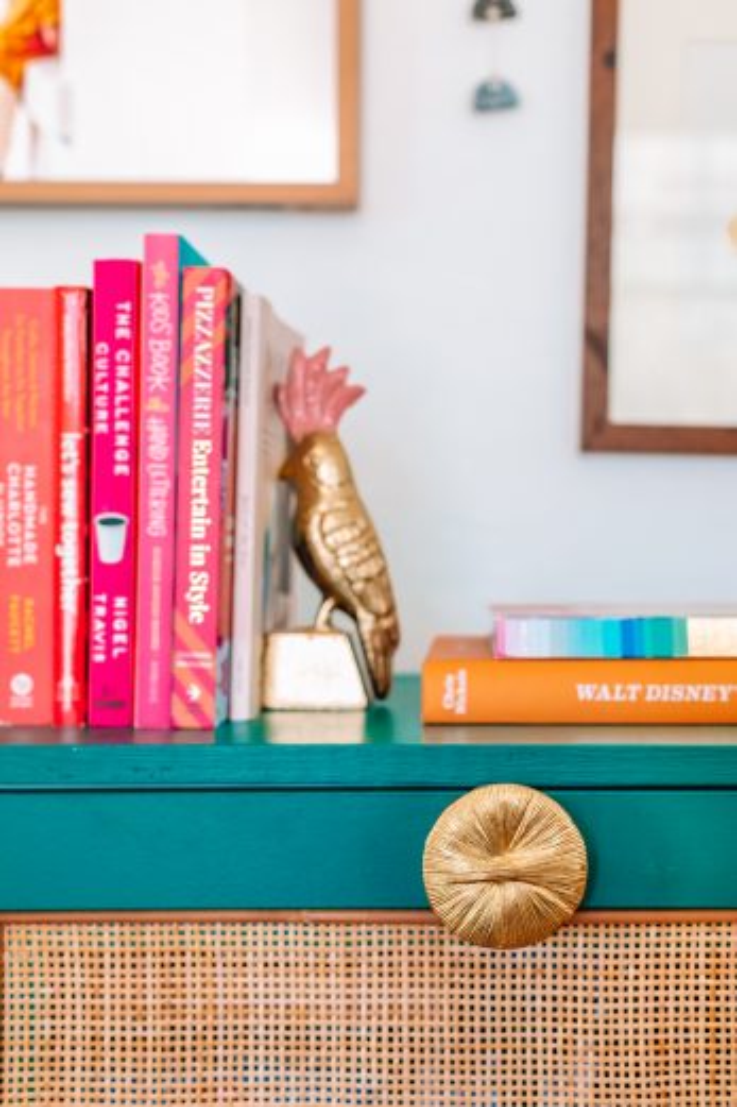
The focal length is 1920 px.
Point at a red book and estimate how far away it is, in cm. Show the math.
Location: (111, 496)
Edge pixels: (111, 725), (115, 262)
Size in the image = sqrt((115 - 111)^2 + (725 - 262)^2) = 463 px
True size: about 23.4 cm
Distance from the camera = focal length * true size / size in the image = 1920 * 23.4 / 463 = 97.0 cm
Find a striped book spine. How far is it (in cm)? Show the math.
Location: (198, 496)
Edge pixels: (194, 725), (207, 270)
Size in the image = sqrt((207 - 194)^2 + (725 - 270)^2) = 455 px
True size: about 22.9 cm
Distance from the camera = focal length * true size / size in the image = 1920 * 22.9 / 455 = 96.6 cm
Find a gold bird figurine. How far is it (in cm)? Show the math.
Location: (336, 513)
Edge pixels: (298, 351), (383, 695)
Size in the image = sqrt((383 - 298)^2 + (695 - 351)^2) = 354 px
True size: about 19.4 cm
Distance from the camera = focal length * true size / size in the image = 1920 * 19.4 / 354 = 105.2 cm
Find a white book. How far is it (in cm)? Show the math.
Location: (260, 502)
Edge pixels: (247, 719), (268, 302)
Size in the image = sqrt((268 - 247)^2 + (719 - 302)^2) = 418 px
True size: about 21.8 cm
Distance from the camera = focal length * true size / size in the image = 1920 * 21.8 / 418 = 100.1 cm
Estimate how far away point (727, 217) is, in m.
1.20
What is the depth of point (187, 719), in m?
0.97
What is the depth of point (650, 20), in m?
1.19
